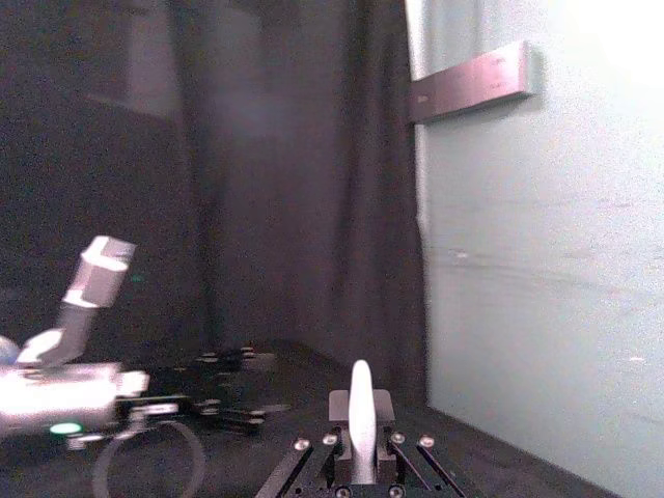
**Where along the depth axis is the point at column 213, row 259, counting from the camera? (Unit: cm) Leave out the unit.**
82.3

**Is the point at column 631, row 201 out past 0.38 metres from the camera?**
Yes

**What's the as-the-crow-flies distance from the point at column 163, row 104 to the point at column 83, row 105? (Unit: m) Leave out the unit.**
0.129

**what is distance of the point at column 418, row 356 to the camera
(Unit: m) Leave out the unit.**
0.917

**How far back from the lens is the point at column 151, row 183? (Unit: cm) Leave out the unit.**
75.0

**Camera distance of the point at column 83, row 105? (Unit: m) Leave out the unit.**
0.695

